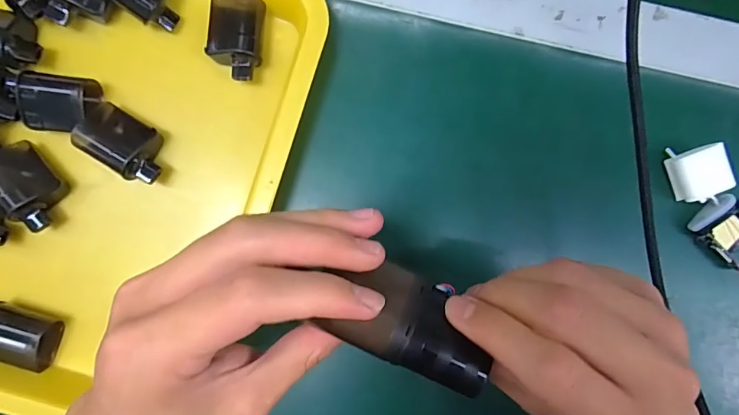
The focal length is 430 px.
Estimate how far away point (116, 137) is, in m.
0.28
